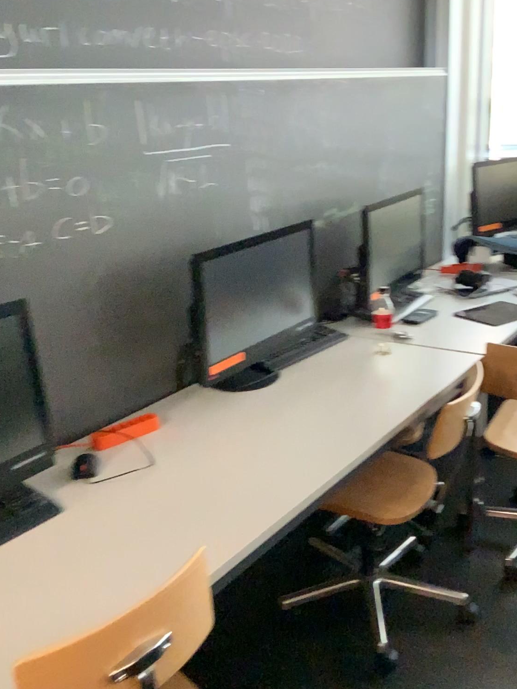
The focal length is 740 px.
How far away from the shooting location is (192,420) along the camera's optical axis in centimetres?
210

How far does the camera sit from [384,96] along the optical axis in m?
3.13

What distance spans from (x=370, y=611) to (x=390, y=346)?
0.88m

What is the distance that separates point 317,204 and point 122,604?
1.85m

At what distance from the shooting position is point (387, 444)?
243 centimetres

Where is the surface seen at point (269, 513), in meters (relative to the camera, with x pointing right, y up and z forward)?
(0.02, -0.36, 1.58)

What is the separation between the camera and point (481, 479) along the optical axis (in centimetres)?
269

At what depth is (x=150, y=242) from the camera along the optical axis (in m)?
2.15

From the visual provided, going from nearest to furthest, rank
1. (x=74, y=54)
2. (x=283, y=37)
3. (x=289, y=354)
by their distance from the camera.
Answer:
(x=74, y=54), (x=289, y=354), (x=283, y=37)

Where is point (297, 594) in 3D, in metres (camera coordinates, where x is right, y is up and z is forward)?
(0.13, -0.81, 2.41)

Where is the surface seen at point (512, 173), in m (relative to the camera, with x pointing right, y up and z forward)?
(1.39, 0.94, 4.02)

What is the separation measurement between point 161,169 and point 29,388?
82cm

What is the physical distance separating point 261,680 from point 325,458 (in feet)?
2.41

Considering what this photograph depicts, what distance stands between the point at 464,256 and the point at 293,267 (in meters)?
1.41

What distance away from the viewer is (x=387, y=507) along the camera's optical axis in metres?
2.17

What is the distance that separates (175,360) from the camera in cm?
232

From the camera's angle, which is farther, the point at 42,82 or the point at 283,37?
the point at 283,37

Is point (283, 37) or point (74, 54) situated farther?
point (283, 37)

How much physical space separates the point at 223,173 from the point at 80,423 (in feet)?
3.01

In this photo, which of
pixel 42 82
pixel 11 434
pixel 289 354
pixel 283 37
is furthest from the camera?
pixel 283 37

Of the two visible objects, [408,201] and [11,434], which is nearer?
[11,434]

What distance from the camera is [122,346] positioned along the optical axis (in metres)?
2.13

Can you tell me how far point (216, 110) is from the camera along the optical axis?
2.30 meters
